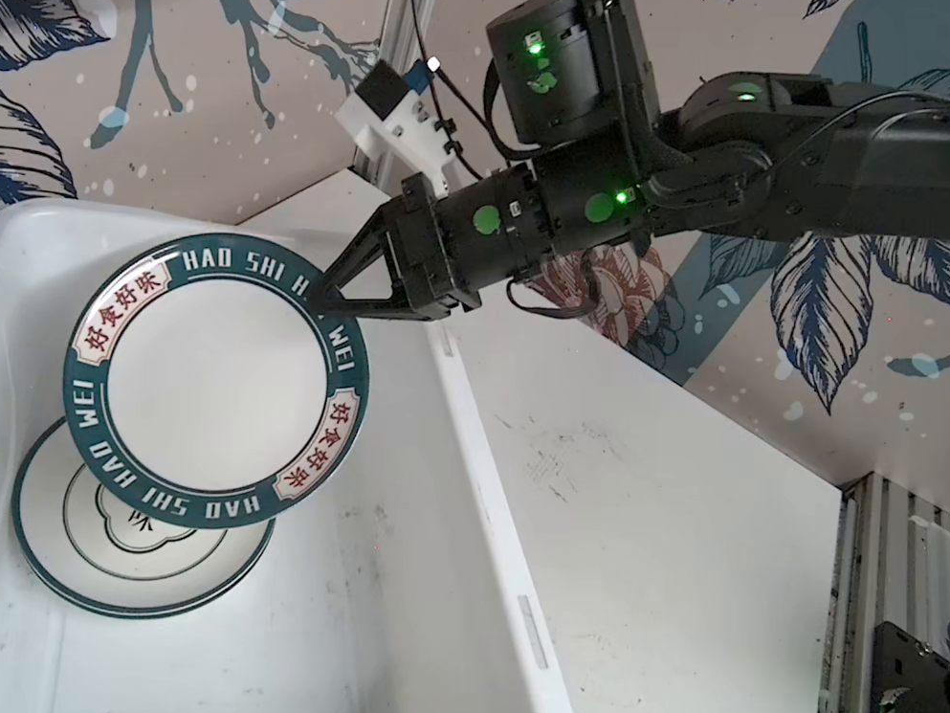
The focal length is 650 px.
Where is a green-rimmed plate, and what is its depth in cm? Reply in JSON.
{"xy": [210, 383], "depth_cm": 41.4}
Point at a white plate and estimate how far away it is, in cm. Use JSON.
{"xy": [134, 567], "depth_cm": 45.4}
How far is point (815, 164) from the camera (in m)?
0.294
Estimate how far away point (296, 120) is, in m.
0.753
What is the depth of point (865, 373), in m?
0.702
